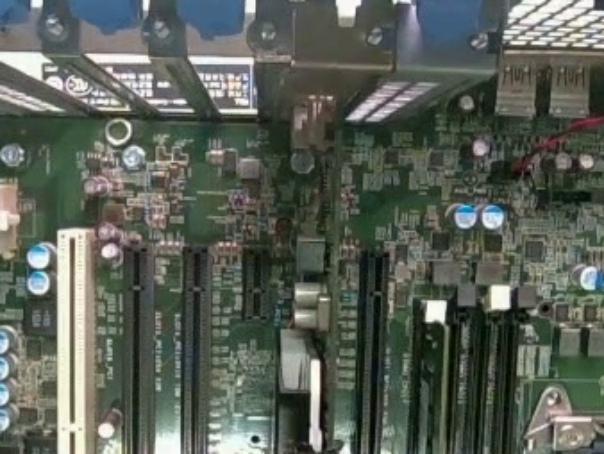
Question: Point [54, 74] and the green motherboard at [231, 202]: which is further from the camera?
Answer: green motherboard at [231, 202]

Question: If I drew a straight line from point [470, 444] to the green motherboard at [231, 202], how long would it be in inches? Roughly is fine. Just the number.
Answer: 5

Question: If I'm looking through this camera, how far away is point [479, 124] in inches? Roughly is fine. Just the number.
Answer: 10

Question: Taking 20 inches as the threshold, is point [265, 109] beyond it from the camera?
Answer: no

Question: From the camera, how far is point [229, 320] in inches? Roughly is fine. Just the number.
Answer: 10

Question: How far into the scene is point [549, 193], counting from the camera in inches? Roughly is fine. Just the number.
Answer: 10

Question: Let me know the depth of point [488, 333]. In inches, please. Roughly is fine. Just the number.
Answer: 10

